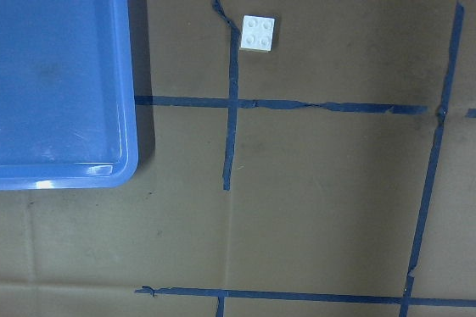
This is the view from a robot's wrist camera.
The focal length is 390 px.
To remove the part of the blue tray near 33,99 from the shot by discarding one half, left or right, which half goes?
left
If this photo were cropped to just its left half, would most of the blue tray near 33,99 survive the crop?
yes
